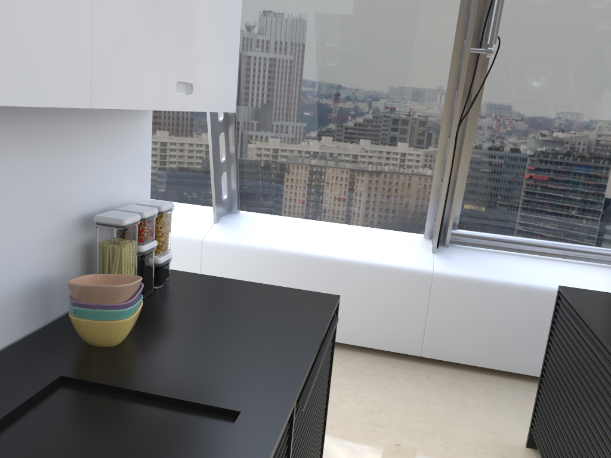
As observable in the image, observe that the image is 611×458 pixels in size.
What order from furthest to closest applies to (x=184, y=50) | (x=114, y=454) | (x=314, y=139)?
(x=314, y=139) → (x=184, y=50) → (x=114, y=454)

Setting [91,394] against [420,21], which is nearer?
[91,394]

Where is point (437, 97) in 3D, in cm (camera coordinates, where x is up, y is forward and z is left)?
(83, 332, -83)

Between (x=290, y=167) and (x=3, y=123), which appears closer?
(x=3, y=123)

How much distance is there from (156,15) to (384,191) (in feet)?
8.36

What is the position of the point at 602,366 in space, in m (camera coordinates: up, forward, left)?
(-0.49, 1.87, -1.05)

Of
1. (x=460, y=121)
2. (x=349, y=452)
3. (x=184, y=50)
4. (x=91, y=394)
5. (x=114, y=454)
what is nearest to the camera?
(x=114, y=454)

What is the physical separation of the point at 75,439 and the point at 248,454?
37 centimetres

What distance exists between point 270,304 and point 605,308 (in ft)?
4.65

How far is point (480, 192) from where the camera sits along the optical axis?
355 centimetres

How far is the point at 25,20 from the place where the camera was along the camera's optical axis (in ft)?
2.99

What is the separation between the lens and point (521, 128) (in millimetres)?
3297

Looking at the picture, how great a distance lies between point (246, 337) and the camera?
64.3 inches

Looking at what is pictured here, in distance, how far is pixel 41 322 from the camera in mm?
1591

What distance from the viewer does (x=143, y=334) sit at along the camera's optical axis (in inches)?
62.8

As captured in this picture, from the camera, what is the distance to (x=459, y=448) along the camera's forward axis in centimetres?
260

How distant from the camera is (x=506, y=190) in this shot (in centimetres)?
350

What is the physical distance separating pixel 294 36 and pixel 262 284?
1890 mm

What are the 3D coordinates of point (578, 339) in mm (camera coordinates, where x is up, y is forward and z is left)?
(-450, 2161, -1115)

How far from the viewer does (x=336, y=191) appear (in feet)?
12.4

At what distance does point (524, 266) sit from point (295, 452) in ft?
7.86

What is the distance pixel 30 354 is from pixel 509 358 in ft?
9.23
